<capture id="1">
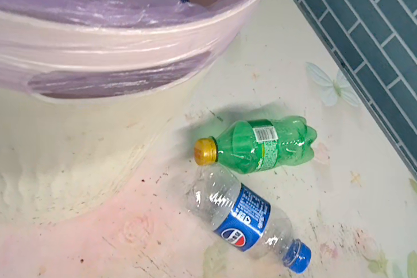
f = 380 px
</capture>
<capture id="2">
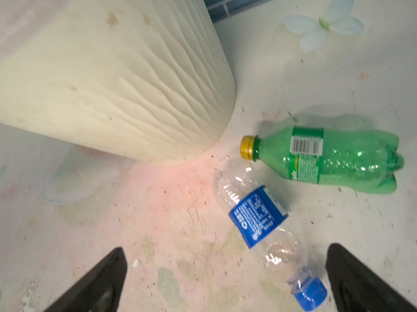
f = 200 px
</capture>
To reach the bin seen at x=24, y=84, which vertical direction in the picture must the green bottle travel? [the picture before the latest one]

up

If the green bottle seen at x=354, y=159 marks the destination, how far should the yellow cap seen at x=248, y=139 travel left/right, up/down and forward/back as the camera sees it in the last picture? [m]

right 0.095; down 0.018; back 0.062

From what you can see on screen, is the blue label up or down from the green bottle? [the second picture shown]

down

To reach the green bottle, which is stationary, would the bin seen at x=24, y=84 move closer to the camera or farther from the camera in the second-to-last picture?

farther

